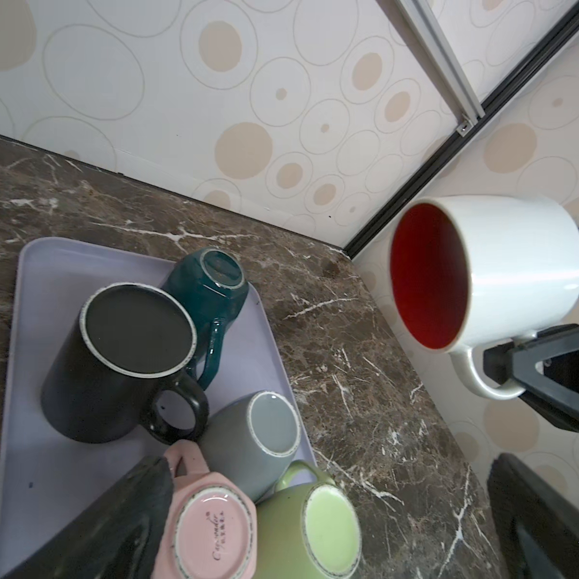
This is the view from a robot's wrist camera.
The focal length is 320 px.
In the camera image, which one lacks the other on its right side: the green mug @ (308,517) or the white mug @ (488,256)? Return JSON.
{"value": "the white mug"}

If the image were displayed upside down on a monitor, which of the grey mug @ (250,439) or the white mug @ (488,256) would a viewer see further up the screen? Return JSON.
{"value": "the grey mug"}

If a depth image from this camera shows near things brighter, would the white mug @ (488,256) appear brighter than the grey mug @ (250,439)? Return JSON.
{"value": "yes"}

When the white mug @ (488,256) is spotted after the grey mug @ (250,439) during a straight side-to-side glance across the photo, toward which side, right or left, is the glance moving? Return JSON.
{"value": "right"}

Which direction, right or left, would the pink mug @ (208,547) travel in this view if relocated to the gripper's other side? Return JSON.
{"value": "right"}

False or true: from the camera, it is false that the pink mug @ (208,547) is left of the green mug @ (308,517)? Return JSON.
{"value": "false"}

